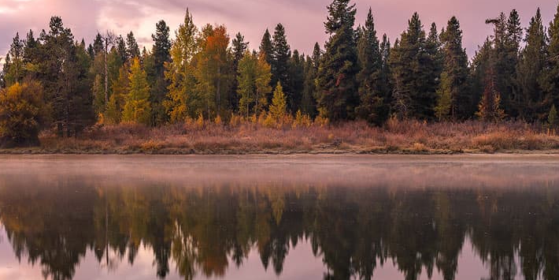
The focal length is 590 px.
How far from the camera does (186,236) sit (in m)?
13.1

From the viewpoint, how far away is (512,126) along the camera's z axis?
57.3 meters

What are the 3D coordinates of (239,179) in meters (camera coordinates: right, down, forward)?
(-1.77, 1.71, 25.90)

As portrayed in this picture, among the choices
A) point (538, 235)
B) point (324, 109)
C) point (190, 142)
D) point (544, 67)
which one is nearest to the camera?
point (538, 235)

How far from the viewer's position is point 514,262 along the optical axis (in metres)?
11.2

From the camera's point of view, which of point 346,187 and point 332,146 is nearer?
point 346,187

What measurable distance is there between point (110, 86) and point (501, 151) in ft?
163

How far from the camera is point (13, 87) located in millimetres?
42434

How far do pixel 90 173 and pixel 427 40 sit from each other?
195 feet

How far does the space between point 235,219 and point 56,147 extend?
32362 mm

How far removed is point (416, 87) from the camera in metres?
69.4

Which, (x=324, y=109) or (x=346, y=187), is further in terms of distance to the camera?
(x=324, y=109)

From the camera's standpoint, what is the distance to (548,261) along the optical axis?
36.6 ft

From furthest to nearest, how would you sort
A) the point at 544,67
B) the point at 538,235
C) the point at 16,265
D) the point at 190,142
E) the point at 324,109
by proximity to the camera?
the point at 544,67
the point at 324,109
the point at 190,142
the point at 538,235
the point at 16,265

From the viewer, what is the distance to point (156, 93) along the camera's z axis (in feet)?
210

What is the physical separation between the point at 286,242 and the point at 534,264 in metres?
4.75

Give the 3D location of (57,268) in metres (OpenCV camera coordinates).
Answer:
(-3.93, 2.27, 10.34)

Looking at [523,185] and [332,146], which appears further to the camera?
[332,146]

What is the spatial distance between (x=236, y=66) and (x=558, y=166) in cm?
4978

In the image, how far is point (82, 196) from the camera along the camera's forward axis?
1958 cm

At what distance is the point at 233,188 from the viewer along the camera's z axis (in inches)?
887

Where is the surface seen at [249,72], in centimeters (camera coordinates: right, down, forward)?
(-387, -859, 7532)

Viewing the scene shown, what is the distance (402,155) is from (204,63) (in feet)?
88.6
